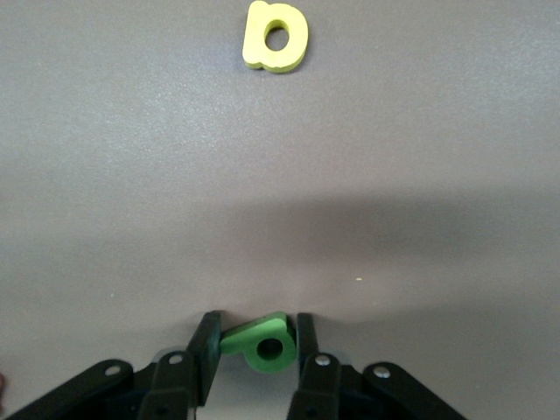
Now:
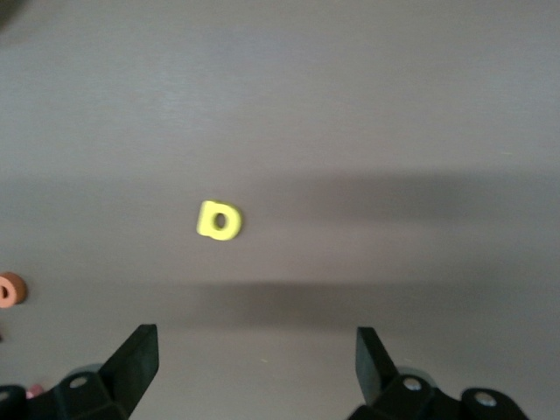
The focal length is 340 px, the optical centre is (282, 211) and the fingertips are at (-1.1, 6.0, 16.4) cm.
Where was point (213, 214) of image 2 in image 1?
[268, 24]
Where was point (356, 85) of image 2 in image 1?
out of view
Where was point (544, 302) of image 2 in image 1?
out of view
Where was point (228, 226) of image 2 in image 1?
[288, 44]
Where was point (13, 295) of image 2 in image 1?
out of view
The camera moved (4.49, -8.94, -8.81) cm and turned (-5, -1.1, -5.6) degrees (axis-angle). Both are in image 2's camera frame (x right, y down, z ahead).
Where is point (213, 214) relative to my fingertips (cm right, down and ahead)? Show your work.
Same point in image 1: (268, 24)
Lens distortion: small
Without the rotation = (268, 24) rotated by (5, 1.1, 5.6) degrees = (295, -17)
Shift in y = -17 - 214 = -231 px
Pixels from centre = -17 - 211 = -228 px
Depth = (focal length * move down - pixels from centre * move ahead) / shift = (340 * (-8.94) - (-228) * (-8.81)) / (-231) = (-3039.6 - 2008.68) / (-231) = -5048.28 / (-231) = 21.9 cm
Right of the camera = (x - centre x) * depth / focal length = (213 - 282) * 21.9 / 340 = -4.4 cm
Down from the camera = (y - centre y) * depth / focal length = (214 - 211) * 21.9 / 340 = 0.2 cm
Offset = (right, down, depth) - fingertips = (-4.4, 0.2, 21.9) - (-1.1, 6.0, 16.4) = (-3.3, -5.8, 5.5) cm
Between the fingers? no
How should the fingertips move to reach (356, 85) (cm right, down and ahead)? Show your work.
Same point in image 1: out of view, so can't triangulate
Depth by eye ~ 20.1 cm
Right of the camera = (x - centre x) * depth / focal length = (356 - 282) * 20.1 / 340 = 4.4 cm
Down from the camera = (y - centre y) * depth / focal length = (85 - 211) * 20.1 / 340 = -7.4 cm
Offset = (right, down, depth) - fingertips = (4.4, -7.4, 20.1) - (-1.1, 6.0, 16.4) = (5.5, -13.4, 3.7) cm
Between the fingers? no
